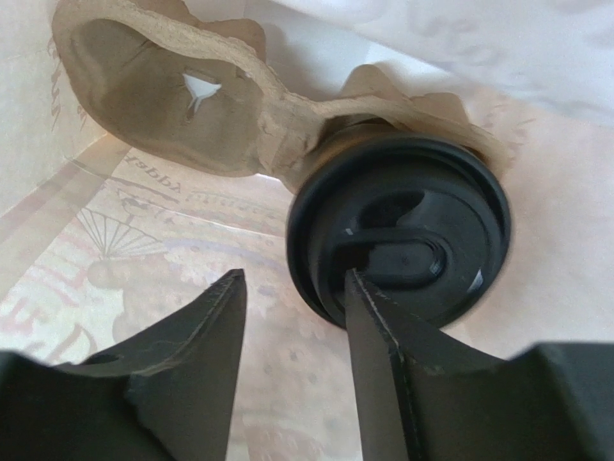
Depth reading at pixel <360, 153> in centimeters?
14.7 cm.
Depth reading at pixel <216, 385> in centimeters?
9.9 cm.
Depth reading at pixel <341, 173> in centimeters?
14.9 cm.
Depth reading at pixel <407, 122> in centimeters?
16.1 cm.
Depth reading at pixel <511, 428> in centimeters?
4.1 cm.
Depth reading at pixel <369, 226> in centimeters?
15.4 cm.
